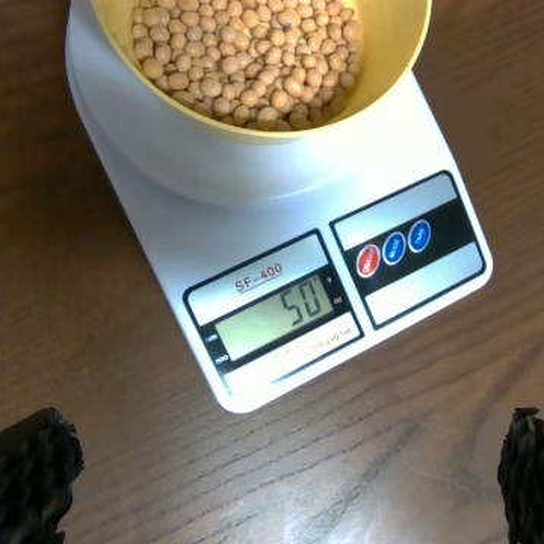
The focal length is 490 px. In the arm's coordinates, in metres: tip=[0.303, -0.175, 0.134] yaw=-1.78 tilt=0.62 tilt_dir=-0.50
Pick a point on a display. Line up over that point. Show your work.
Display: pixel (280, 315)
Going straight down, the gripper lands at: (237, 383)
Offset right in the image ~ 0.019 m
Offset up in the image ~ 0.032 m
Image right, in the arm's axes = (cos(yaw), sin(yaw)) = (cos(-1.78), sin(-1.78)) = (-0.208, -0.978)
Image up, in the arm's axes = (-sin(yaw), cos(yaw)) = (0.978, -0.208)
Move = offset right * image right + offset up * image up = 0.019 * (-0.208, -0.978) + 0.032 * (0.978, -0.208) = (0.027, -0.025) m
Target = tip + move = (0.303, -0.175) + (0.027, -0.025) = (0.330, -0.200) m
Distance to move = sqrt(0.027**2 + (-0.025)**2) = 0.037 m
Already lined up (within 0.02 m)? 0.037 >= 0.02, so no
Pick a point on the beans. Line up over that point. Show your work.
Beans: pixel (247, 55)
Going straight down, the gripper lands at: (237, 383)
Offset right in the image ~ -0.003 m
Offset up in the image ~ 0.134 m
Image right, in the arm's axes = (cos(yaw), sin(yaw)) = (cos(-1.78), sin(-1.78)) = (-0.208, -0.978)
Image up, in the arm's axes = (-sin(yaw), cos(yaw)) = (0.978, -0.208)
Move = offset right * image right + offset up * image up = -0.003 * (-0.208, -0.978) + 0.134 * (0.978, -0.208) = (0.132, -0.025) m
Target = tip + move = (0.303, -0.175) + (0.132, -0.025) = (0.435, -0.200) m
Distance to move = sqrt(0.132**2 + (-0.025)**2) = 0.134 m
Already lined up (within 0.02 m)? 0.134 >= 0.02, so no
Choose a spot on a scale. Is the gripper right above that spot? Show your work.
Scale: pixel (171, 197)
Going straight down, the gripper lands at: (237, 383)
Offset right in the image ~ -0.032 m
Offset up in the image ~ 0.081 m
Image right, in the arm's axes = (cos(yaw), sin(yaw)) = (cos(-1.78), sin(-1.78)) = (-0.208, -0.978)
Image up, in the arm's axes = (-sin(yaw), cos(yaw)) = (0.978, -0.208)
Move = offset right * image right + offset up * image up = -0.032 * (-0.208, -0.978) + 0.081 * (0.978, -0.208) = (0.086, 0.014) m
Target = tip + move = (0.303, -0.175) + (0.086, 0.014) = (0.389, -0.161) m
Distance to move = sqrt(0.086**2 + 0.014**2) = 0.087 m
Lined up (within 0.02 m)? 0.087 >= 0.02, so no
